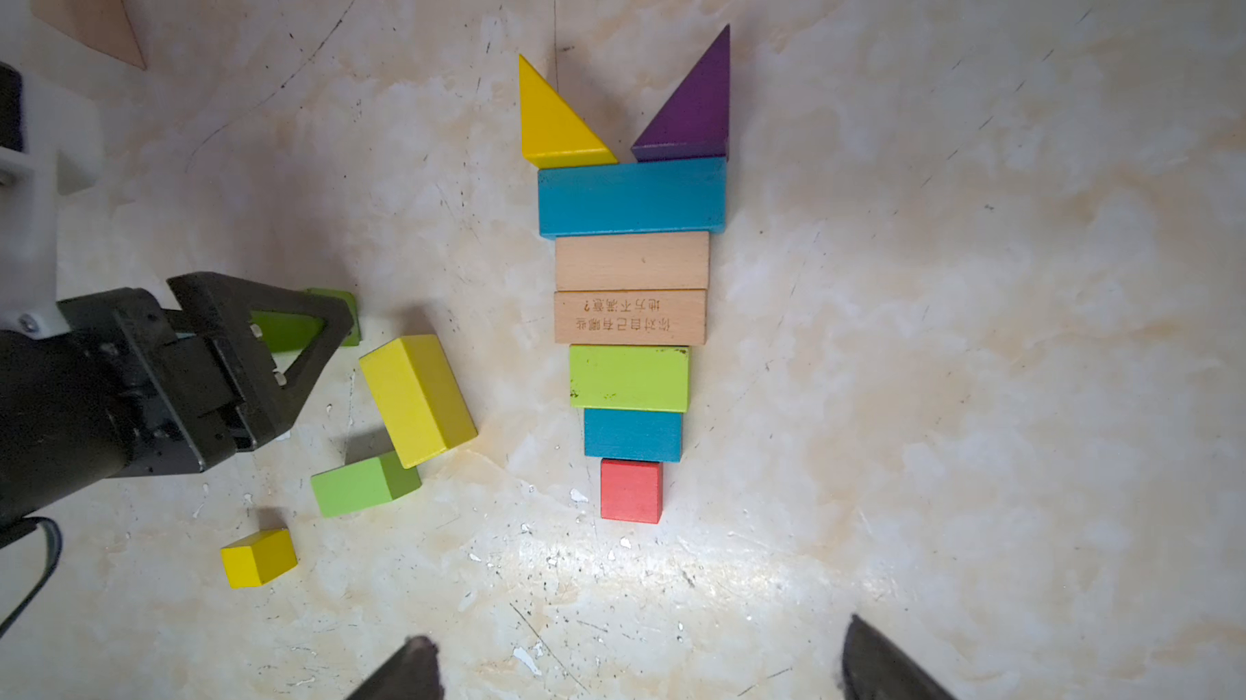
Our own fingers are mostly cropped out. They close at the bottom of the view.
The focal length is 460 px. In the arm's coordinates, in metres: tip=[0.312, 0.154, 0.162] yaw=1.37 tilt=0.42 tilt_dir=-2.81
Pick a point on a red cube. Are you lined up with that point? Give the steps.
Red cube: at (632, 480)
Spot straight below the gripper: (707, 470)
Error right in the picture ~ -0.036 m
Error up in the picture ~ -0.003 m
Picture right, in the arm's axes = (cos(yaw), sin(yaw)) = (cos(1.37), sin(1.37)) = (0.199, 0.980)
Picture up, in the arm's axes = (-sin(yaw), cos(yaw)) = (-0.980, 0.199)
Move = error right * picture right + error up * picture up = -0.036 * (0.199, 0.980) + (-0.003) * (-0.980, 0.199) = (-0.004, -0.036) m
Target = tip + move = (0.312, 0.154) + (-0.004, -0.036) = (0.308, 0.118) m
Distance to move = sqrt((-0.004)**2 + (-0.036)**2) = 0.036 m
Lined up (within 0.02 m)? 0.036 >= 0.02, so no
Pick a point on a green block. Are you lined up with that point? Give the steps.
Green block: at (627, 378)
Spot straight below the gripper: (707, 470)
Error right in the picture ~ -0.039 m
Error up in the picture ~ 0.045 m
Picture right, in the arm's axes = (cos(yaw), sin(yaw)) = (cos(1.37), sin(1.37)) = (0.199, 0.980)
Picture up, in the arm's axes = (-sin(yaw), cos(yaw)) = (-0.980, 0.199)
Move = error right * picture right + error up * picture up = -0.039 * (0.199, 0.980) + 0.045 * (-0.980, 0.199) = (-0.052, -0.029) m
Target = tip + move = (0.312, 0.154) + (-0.052, -0.029) = (0.260, 0.125) m
Distance to move = sqrt((-0.052)**2 + (-0.029)**2) = 0.060 m
Lined up (within 0.02 m)? 0.060 >= 0.02, so no
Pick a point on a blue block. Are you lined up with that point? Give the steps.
Blue block: at (641, 198)
Spot straight below the gripper: (707, 470)
Error right in the picture ~ -0.031 m
Error up in the picture ~ 0.124 m
Picture right, in the arm's axes = (cos(yaw), sin(yaw)) = (cos(1.37), sin(1.37)) = (0.199, 0.980)
Picture up, in the arm's axes = (-sin(yaw), cos(yaw)) = (-0.980, 0.199)
Move = error right * picture right + error up * picture up = -0.031 * (0.199, 0.980) + 0.124 * (-0.980, 0.199) = (-0.128, -0.006) m
Target = tip + move = (0.312, 0.154) + (-0.128, -0.006) = (0.184, 0.148) m
Distance to move = sqrt((-0.128)**2 + (-0.006)**2) = 0.128 m
Lined up (within 0.02 m)? 0.128 >= 0.02, so no
